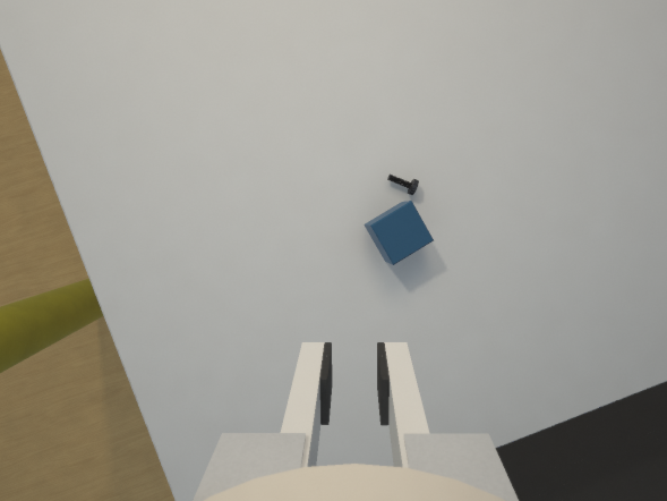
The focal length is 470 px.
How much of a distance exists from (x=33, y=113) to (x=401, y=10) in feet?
1.06

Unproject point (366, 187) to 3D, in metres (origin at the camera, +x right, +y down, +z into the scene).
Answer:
(0.030, -0.056, 0.422)

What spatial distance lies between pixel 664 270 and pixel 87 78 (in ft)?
1.82

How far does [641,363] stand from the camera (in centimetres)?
46.2

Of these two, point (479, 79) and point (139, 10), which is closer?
point (139, 10)

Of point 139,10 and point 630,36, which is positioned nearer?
point 139,10

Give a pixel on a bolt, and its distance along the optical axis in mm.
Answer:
[405, 184], 416 mm

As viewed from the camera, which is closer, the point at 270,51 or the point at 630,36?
the point at 270,51

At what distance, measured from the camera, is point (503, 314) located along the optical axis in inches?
17.49

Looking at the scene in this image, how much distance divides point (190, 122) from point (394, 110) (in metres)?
0.18

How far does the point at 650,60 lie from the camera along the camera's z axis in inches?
17.32

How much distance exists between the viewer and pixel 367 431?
1.442 feet

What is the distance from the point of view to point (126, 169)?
40.1cm

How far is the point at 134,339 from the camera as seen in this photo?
412 millimetres

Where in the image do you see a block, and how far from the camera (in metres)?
(399, 232), 0.392 metres

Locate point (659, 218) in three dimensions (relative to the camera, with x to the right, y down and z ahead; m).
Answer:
(0.319, -0.032, 0.453)

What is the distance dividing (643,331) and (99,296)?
511 millimetres

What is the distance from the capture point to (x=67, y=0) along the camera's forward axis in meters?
0.39

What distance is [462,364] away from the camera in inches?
17.47
